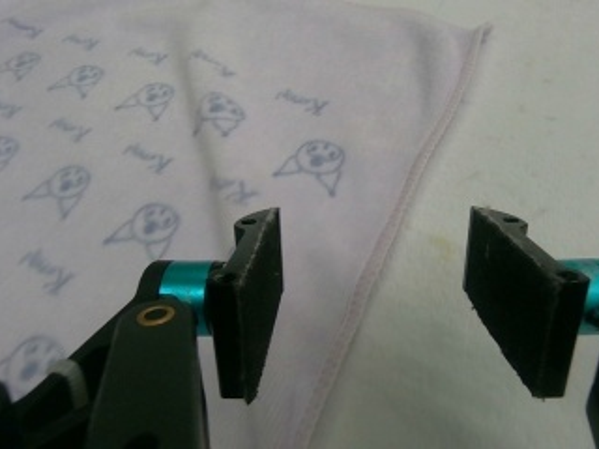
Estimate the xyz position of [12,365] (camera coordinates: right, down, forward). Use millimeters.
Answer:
(-96, 48, 145)

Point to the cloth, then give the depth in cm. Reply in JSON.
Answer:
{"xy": [122, 141], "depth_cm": 19.9}

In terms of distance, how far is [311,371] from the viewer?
4.83 inches

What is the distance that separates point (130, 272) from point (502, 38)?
0.196 meters

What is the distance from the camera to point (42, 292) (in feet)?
0.522

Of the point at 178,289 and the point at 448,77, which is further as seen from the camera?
the point at 448,77

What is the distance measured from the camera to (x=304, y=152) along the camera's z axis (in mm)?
172

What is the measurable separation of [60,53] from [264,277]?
24.6 cm

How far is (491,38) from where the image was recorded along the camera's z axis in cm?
18.9

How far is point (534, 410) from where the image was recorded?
10.4cm

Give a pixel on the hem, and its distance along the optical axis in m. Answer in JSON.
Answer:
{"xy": [386, 240], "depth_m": 0.141}

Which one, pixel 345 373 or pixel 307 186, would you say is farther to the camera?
pixel 307 186

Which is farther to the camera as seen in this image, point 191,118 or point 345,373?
point 191,118

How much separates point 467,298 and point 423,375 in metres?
0.028

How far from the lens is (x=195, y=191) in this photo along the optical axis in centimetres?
17.2

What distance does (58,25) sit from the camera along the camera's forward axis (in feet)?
0.914

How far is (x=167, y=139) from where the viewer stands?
194mm

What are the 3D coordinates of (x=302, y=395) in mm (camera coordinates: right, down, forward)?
(1, 50, 120)
